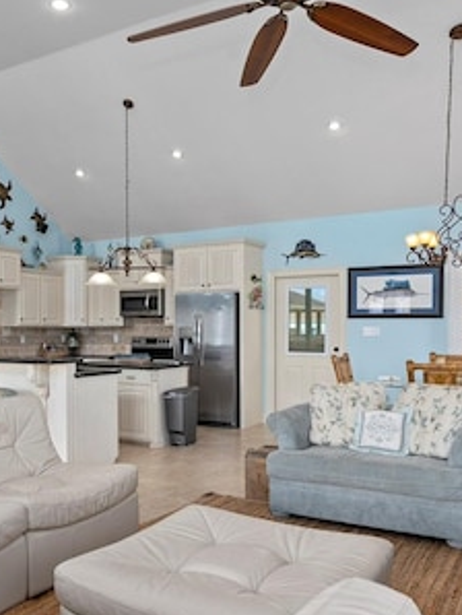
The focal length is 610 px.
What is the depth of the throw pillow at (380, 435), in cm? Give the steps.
Endpoints: (354, 432), (408, 432)
True span ≈ 33.8 cm
Span in the image = 408 - 354 = 54 px
Depth = focal length × true span / span in the image = 610 × 33.8 / 54 = 381.8 cm
